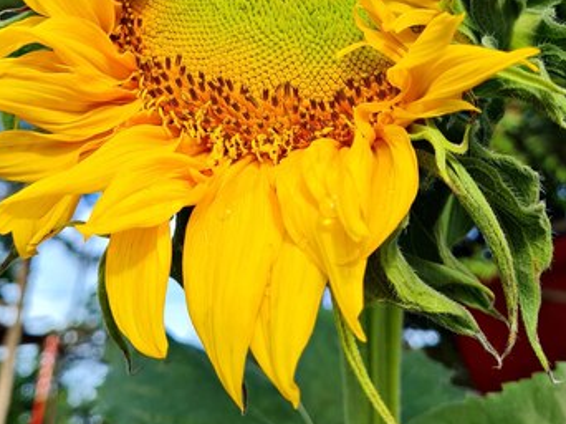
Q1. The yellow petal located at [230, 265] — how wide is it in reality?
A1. 3.5 cm.

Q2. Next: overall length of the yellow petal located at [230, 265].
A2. 9.4 cm.

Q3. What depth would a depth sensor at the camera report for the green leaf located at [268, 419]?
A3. 87.2 cm.

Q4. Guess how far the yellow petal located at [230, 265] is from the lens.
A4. 63.0 cm.

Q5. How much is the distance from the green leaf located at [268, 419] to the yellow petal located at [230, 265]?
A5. 27.0 cm.

